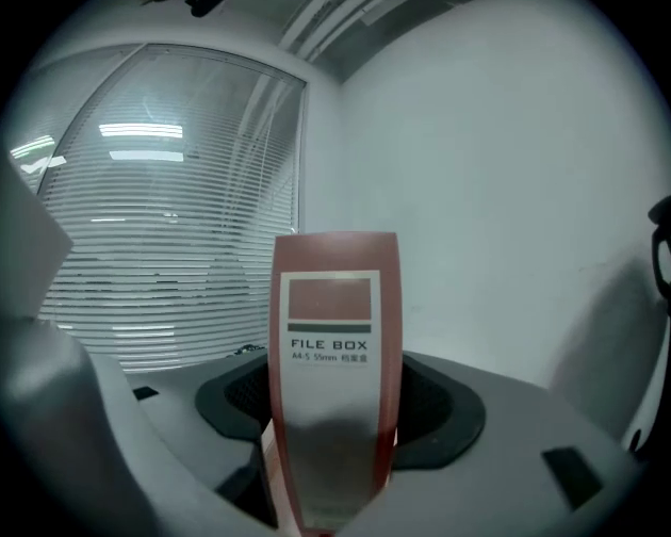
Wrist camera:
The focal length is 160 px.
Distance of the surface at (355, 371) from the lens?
~6.0 cm
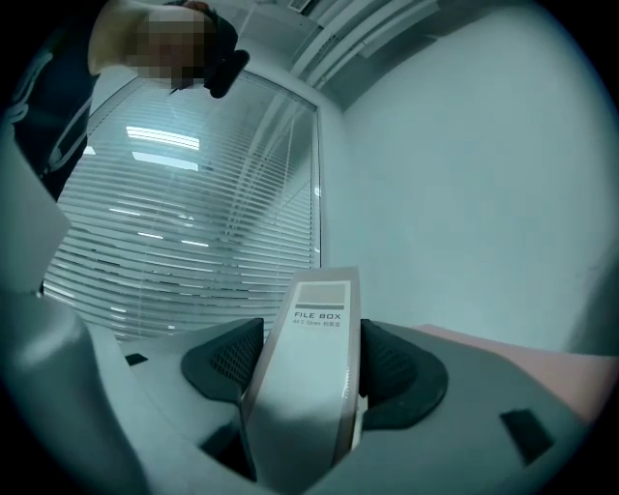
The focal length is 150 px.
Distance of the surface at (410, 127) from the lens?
~55.3 cm
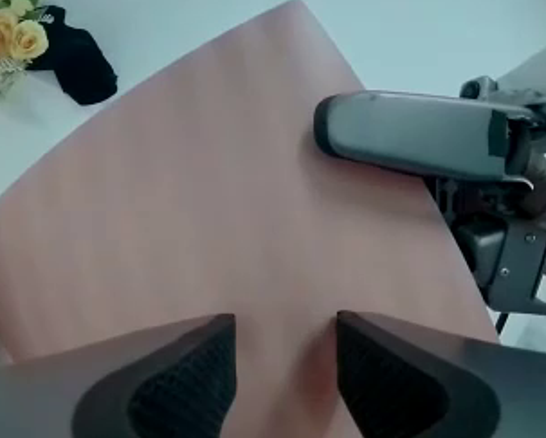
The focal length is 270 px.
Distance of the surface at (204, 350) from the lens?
~8.6 cm
